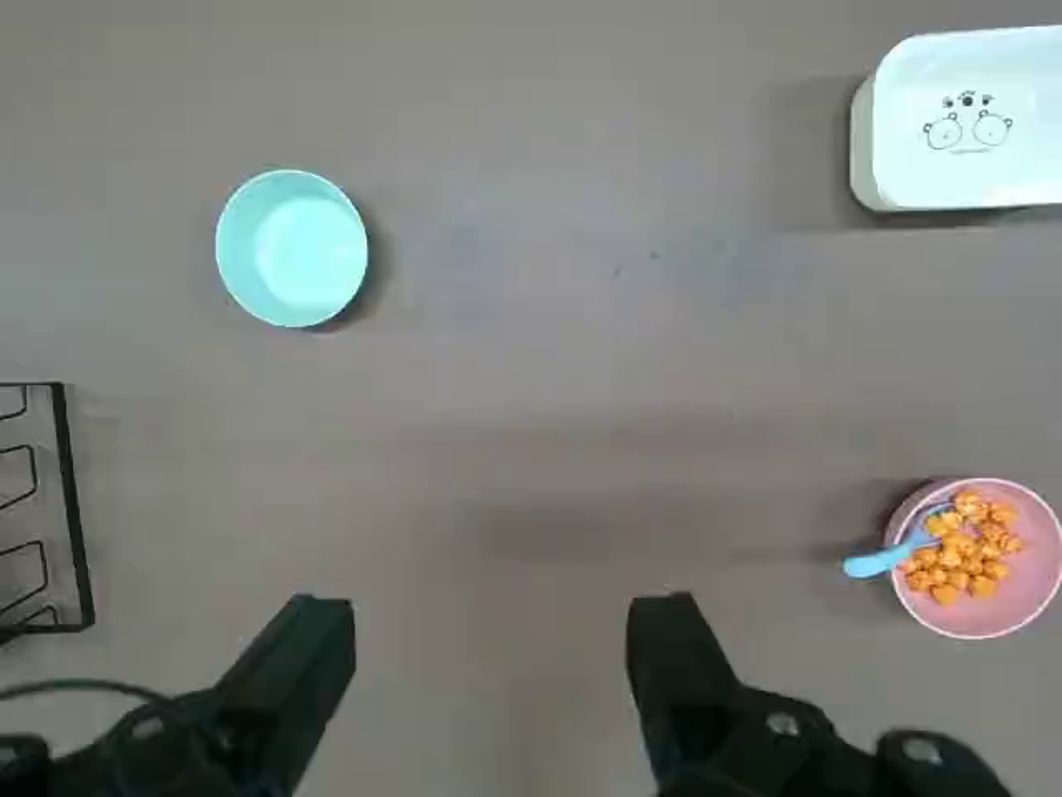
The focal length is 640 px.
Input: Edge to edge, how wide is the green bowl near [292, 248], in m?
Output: 0.119
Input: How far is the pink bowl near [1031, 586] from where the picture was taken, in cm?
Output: 51.8
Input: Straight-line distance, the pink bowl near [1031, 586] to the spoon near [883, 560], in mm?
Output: 138
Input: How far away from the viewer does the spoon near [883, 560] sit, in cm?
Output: 49.5
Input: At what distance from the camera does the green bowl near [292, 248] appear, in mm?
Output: 535
